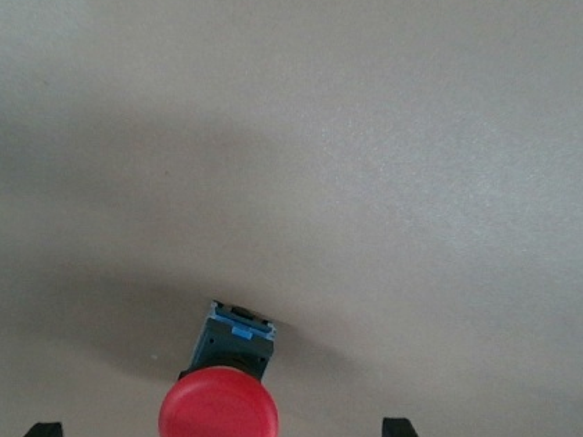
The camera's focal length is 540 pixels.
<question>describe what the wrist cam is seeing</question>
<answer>A push button with a big round cap and a dark body sits near the bottom of the frame, partly cut off by the edge. The rest of the view is a plain, empty surface with soft shadows. Two dark gripper tips just show at the bottom edge.</answer>
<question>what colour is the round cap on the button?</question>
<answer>The round cap is red.</answer>
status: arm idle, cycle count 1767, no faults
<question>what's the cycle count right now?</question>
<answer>1767 cycles</answer>
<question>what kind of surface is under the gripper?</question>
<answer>A plain, smooth greyish surface</answer>
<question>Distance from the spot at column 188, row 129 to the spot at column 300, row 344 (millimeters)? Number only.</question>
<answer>108</answer>
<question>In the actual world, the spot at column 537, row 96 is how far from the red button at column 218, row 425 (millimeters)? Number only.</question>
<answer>187</answer>
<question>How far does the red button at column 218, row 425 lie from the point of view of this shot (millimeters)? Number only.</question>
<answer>167</answer>
